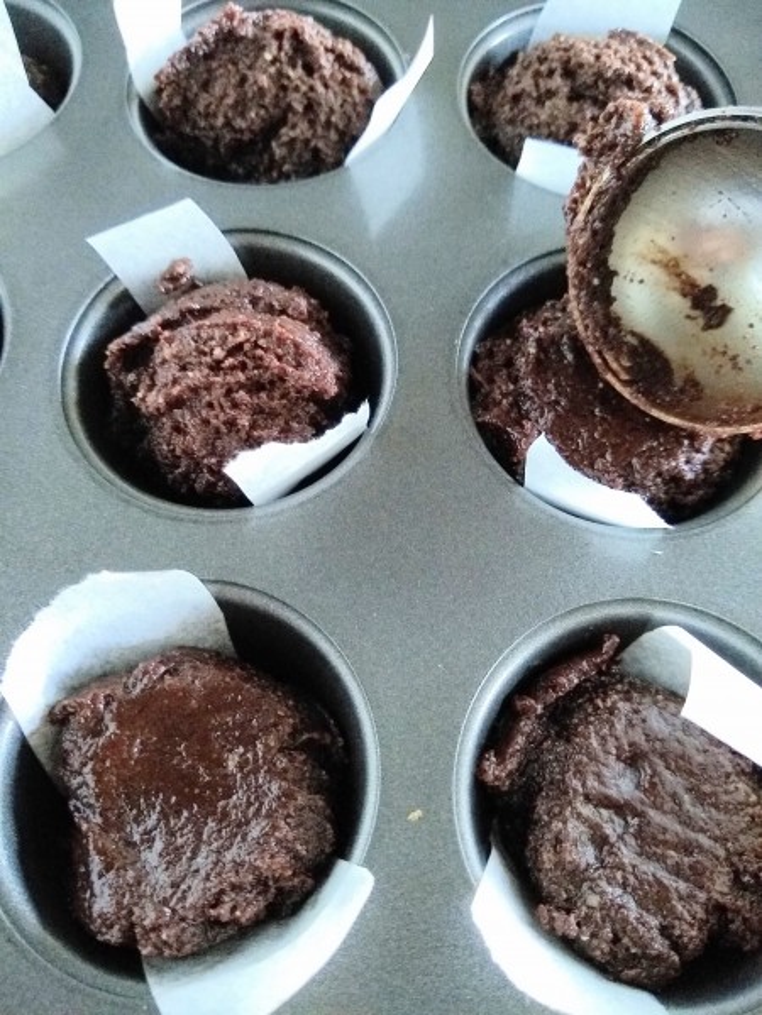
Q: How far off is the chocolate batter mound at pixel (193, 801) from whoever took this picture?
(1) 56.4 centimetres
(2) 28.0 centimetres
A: (2) 28.0 centimetres
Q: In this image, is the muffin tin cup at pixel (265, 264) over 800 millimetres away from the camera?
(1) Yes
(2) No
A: (2) No
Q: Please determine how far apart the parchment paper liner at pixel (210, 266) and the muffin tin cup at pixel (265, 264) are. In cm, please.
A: 1.2 centimetres
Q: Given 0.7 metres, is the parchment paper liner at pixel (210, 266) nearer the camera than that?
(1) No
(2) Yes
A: (2) Yes
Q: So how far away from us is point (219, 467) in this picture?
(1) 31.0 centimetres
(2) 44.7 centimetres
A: (1) 31.0 centimetres
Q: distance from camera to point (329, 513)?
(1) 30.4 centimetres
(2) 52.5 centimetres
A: (1) 30.4 centimetres
